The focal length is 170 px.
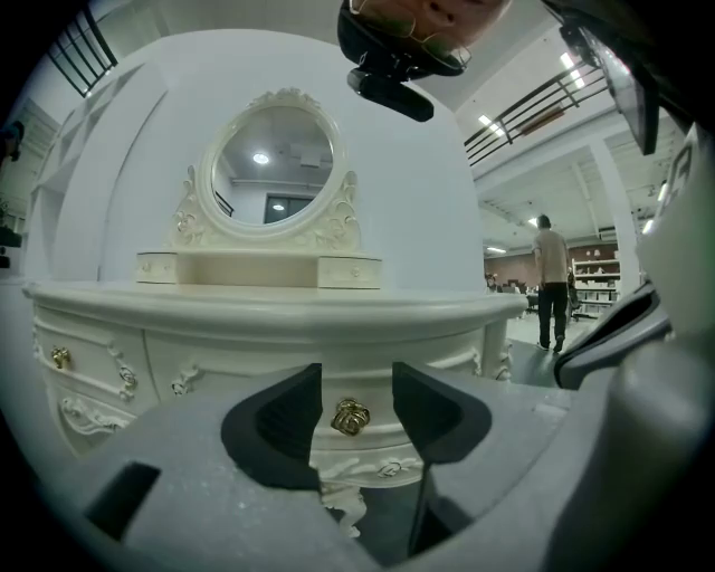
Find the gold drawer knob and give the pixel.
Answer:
(349, 417)

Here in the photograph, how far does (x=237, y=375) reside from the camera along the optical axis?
4.34 inches

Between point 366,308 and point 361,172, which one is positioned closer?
point 366,308

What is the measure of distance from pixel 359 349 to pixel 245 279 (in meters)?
0.397

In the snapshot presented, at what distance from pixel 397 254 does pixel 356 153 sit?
435 millimetres

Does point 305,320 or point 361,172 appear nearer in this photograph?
point 305,320

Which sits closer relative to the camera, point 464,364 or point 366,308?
point 366,308

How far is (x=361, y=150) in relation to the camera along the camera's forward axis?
57.6 centimetres

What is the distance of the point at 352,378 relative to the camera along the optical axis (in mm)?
134

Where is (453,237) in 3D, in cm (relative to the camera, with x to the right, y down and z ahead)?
(42.6, -22.4, 70.6)

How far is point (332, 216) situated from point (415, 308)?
478 mm

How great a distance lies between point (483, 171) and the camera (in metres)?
2.082

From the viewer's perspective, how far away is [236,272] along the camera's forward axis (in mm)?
379

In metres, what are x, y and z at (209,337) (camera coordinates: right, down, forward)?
(-0.123, 0.042, 0.108)

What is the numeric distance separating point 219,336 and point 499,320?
1.043 ft

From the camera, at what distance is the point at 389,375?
0.468ft

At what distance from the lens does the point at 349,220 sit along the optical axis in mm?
540

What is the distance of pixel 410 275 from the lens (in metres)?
0.627
